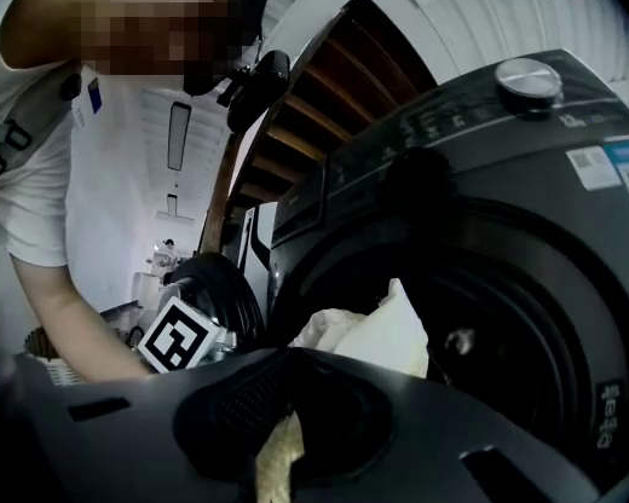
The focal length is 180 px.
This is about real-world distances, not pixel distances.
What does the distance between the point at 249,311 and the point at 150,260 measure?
433.8 centimetres

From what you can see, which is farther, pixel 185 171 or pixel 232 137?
pixel 185 171

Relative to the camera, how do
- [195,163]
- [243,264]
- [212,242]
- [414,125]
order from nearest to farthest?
[414,125], [243,264], [212,242], [195,163]

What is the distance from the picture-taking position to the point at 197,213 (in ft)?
13.735

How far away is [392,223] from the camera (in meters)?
0.182

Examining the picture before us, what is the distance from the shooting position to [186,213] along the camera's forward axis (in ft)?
13.919

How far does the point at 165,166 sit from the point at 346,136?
302.8 centimetres

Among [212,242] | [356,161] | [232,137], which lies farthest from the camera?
[232,137]

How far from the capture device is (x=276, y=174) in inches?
59.21

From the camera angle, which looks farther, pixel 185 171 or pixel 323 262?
pixel 185 171

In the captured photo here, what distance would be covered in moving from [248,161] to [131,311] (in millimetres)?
3230

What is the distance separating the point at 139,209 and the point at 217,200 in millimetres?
2399

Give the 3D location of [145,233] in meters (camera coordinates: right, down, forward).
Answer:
(-3.838, -0.453, 3.128)

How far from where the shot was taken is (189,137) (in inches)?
76.68

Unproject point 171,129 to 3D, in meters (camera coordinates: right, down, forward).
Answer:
(-1.541, -1.391, 1.435)

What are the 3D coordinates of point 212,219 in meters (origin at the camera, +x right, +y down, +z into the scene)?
(-0.957, -0.313, 1.538)

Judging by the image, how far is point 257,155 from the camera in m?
1.379

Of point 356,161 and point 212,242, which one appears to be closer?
point 356,161

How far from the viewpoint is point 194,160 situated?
2397mm

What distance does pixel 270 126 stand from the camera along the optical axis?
3.920 ft

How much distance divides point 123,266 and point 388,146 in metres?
3.704

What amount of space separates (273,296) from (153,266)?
4.458 m

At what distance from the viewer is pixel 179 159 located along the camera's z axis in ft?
6.242
